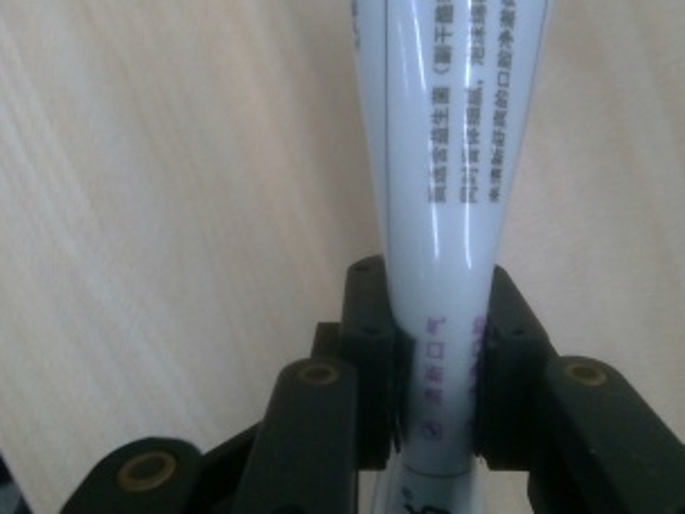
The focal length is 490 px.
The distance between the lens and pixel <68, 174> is 13.8 cm.
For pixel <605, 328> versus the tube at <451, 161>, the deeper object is pixel <605, 328>.
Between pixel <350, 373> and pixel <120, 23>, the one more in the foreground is pixel <350, 373>.
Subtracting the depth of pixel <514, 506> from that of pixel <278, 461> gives -8.7 cm.
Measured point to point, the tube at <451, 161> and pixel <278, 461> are 4.2 cm apart.
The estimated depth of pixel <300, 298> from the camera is 14.1 cm.
